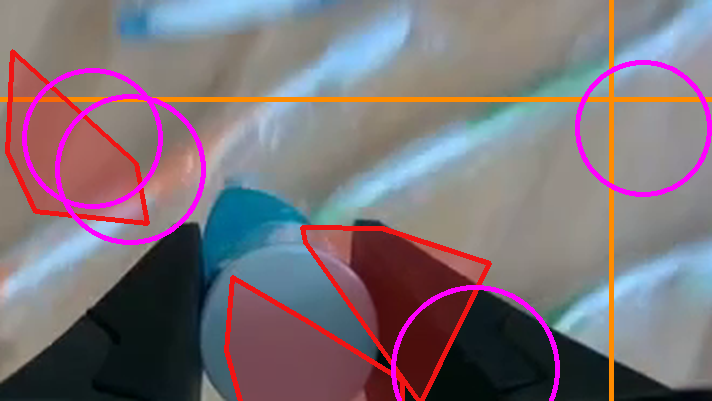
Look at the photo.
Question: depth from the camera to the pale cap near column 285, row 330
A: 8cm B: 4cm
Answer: A: 8cm

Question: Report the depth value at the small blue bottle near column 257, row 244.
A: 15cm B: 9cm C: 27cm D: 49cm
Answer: B: 9cm

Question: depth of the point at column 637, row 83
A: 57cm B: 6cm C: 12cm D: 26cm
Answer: D: 26cm

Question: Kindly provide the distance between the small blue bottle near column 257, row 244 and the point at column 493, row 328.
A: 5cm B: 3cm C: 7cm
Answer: B: 3cm

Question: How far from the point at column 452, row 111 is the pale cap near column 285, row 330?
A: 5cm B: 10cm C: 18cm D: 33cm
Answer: C: 18cm

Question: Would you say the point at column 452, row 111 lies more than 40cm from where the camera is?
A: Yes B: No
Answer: B: No

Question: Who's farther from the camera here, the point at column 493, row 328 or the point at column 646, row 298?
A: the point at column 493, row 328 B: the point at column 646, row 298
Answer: B: the point at column 646, row 298

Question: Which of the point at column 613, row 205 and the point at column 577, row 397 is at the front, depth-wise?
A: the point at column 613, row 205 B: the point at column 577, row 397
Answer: B: the point at column 577, row 397

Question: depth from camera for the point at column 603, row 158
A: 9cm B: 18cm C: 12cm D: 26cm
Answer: D: 26cm

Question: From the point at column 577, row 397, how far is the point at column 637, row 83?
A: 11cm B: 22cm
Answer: B: 22cm

